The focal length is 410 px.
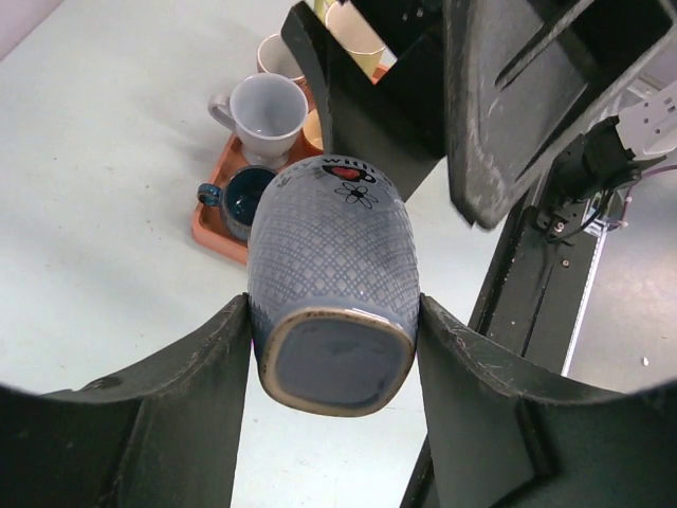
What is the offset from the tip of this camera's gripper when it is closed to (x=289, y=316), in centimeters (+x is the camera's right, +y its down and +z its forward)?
(-1.3, -0.1, -3.3)

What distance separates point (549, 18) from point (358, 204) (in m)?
0.078

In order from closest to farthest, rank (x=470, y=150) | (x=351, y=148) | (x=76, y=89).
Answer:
(x=470, y=150) < (x=351, y=148) < (x=76, y=89)

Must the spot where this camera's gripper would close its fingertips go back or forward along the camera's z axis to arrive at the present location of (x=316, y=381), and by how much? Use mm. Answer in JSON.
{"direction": "back", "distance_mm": 22}

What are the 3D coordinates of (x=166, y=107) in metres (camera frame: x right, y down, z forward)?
(-0.239, -0.204, 0.558)

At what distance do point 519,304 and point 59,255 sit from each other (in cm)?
59.2

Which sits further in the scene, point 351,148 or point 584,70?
point 351,148

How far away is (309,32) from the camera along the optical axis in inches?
7.41

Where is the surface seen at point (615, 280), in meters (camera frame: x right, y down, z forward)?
(0.412, 0.036, 0.618)

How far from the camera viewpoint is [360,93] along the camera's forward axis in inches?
7.59

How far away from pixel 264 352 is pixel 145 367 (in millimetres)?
42

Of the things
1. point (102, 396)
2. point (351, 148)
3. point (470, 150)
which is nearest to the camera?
point (102, 396)

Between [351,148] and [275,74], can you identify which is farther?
[275,74]

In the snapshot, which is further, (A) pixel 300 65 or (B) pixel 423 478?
(B) pixel 423 478

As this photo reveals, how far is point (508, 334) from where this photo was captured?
561 millimetres

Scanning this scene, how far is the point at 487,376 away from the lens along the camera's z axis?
79 millimetres

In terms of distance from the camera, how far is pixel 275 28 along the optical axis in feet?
2.067

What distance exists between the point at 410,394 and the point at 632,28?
1.520 feet

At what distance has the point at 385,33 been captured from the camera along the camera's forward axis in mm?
193

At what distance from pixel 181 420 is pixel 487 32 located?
115 millimetres

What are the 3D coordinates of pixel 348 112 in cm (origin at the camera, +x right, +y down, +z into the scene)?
(0.3, -6.6, 18.9)

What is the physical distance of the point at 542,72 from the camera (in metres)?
0.116

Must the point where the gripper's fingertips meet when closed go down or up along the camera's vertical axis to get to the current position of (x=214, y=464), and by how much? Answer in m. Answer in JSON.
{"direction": "down", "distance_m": 0.030}

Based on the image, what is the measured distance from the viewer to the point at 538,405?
0.055 m

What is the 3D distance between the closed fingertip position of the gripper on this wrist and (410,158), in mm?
91

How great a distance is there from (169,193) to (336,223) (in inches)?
17.77

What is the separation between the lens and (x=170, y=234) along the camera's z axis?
0.511m
